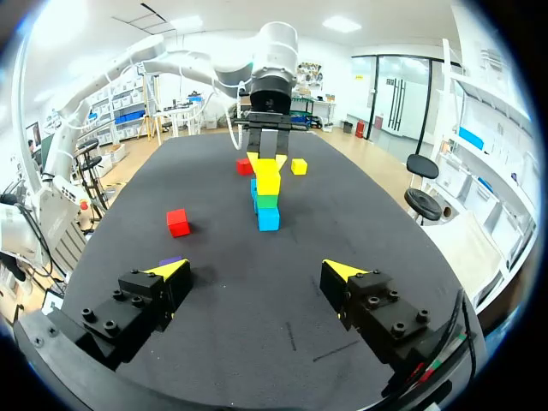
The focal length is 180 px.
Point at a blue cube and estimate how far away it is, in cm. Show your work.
Location: (269, 216)
Endpoints: (258, 219), (279, 219)
Apparent size = 279 - 258 = 21 px
True size ≈ 3.2 cm
Distance = focal length · true size / apparent size = 180 · 3.2 / 21 = 27.4 cm
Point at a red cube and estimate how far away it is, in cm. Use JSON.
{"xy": [177, 223], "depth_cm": 24.6}
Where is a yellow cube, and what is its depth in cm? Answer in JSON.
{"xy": [300, 166], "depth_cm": 42.9}
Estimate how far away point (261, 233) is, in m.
0.28
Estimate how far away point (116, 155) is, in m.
2.34
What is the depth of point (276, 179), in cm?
24.4
